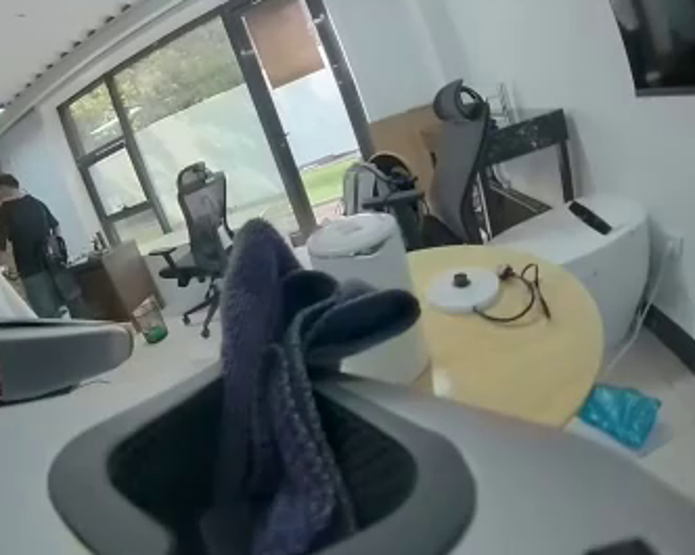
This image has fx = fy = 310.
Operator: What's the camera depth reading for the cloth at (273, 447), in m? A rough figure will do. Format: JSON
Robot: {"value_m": 0.1}
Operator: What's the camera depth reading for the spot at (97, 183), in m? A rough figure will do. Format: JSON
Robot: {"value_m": 3.0}
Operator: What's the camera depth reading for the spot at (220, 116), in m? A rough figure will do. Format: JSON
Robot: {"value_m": 2.7}
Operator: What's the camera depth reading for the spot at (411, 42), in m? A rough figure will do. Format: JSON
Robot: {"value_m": 2.1}
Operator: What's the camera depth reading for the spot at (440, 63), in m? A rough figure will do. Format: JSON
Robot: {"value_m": 2.0}
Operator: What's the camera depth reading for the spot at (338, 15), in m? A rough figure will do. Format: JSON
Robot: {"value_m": 2.0}
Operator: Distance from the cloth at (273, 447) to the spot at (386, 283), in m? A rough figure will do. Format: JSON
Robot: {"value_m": 0.3}
